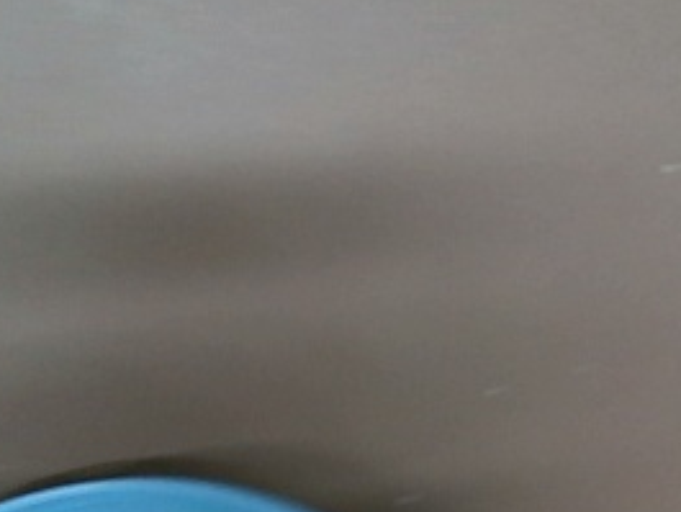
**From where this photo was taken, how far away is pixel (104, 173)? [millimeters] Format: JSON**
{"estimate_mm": 291}

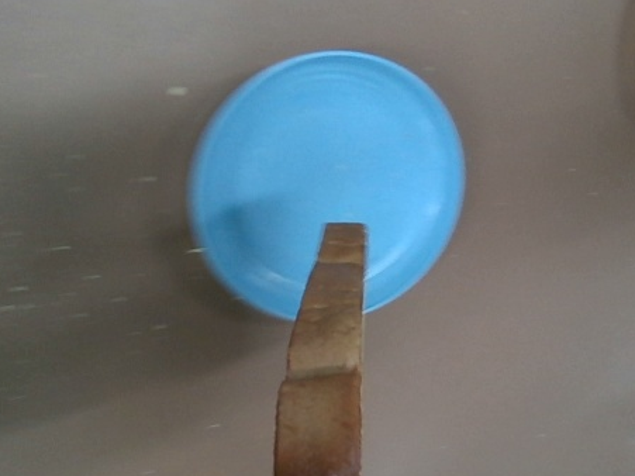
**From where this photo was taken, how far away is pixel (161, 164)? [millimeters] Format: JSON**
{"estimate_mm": 379}

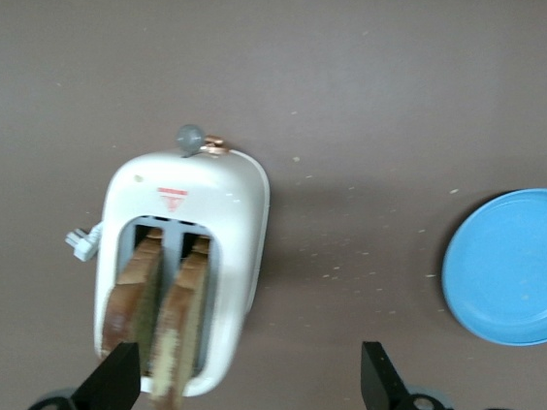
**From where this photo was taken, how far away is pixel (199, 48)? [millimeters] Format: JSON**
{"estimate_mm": 439}

